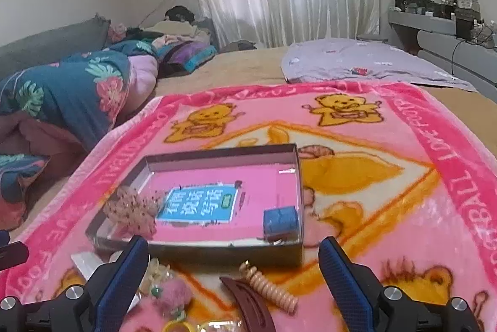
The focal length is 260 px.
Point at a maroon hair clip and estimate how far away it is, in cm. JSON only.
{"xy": [251, 317], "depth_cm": 21.6}
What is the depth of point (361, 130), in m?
0.503
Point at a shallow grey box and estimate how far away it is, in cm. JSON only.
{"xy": [202, 254], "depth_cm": 28.9}
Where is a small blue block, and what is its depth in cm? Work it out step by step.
Location: (280, 221)
Endpoints: (263, 225), (298, 220)
Size in the image = √((298 − 263)² + (225 − 220)²) = 35 px
Real size ≈ 4.3 cm
Depth = focal length × real size ÷ size in the image = 260 × 4.3 ÷ 35 = 31.9 cm
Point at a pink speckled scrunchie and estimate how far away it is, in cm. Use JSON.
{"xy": [133, 212], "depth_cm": 36.9}
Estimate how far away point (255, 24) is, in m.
2.470
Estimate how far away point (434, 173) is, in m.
0.345
